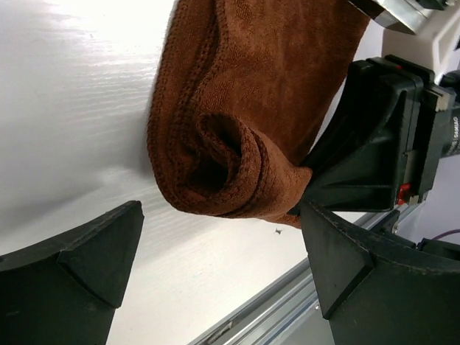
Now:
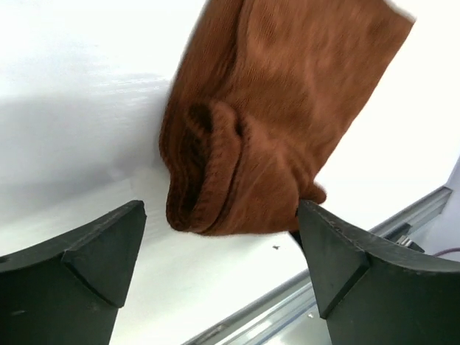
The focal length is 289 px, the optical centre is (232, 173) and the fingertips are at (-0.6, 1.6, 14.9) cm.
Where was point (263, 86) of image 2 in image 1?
[246, 63]
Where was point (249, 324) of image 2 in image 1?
[258, 319]
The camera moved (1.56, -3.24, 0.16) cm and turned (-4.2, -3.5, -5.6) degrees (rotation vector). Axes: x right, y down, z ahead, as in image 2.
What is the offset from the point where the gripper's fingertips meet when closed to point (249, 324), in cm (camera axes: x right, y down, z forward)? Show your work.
Same point in image 1: (258, 319)
Lens distortion: small
Corrected for the turn = (258, 319) rotated by (4.2, 3.5, 5.6) degrees = (262, 297)
Shift in y = 297 - 324 = -27 px
Pixels from centre = 297 - 173 = 124 px
Depth = (focal length · move down - pixels from centre · move ahead) / shift = (289 · (-3.24) - 124 · 0.16) / (-27) = (-936.36 - 19.84) / (-27) = -956.2 / (-27) = 35.4 cm
Right of the camera ≈ 2.2 cm
Down from the camera ≈ 18.6 cm
Offset = (right, down, depth) - fingertips = (2.2, 18.6, 35.4) - (-0.6, 1.6, 14.9) = (2.8, 17.0, 20.5) cm
Between the fingers? no
